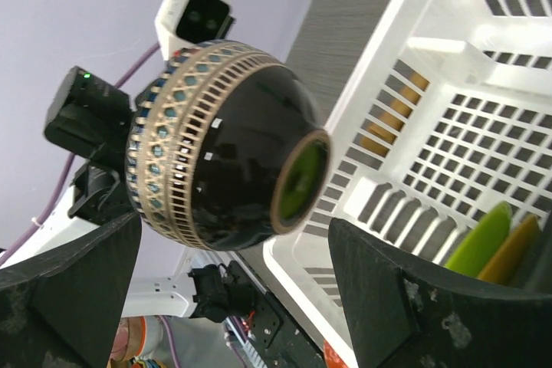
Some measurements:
<question>How far forward of the tool tip is the green plate @ [481, 243], along the tool axis?</question>
<answer>about 0.056 m</answer>
<question>can u tell if the green plate @ [481, 243] is left or right of gripper</question>
<answer>right</answer>
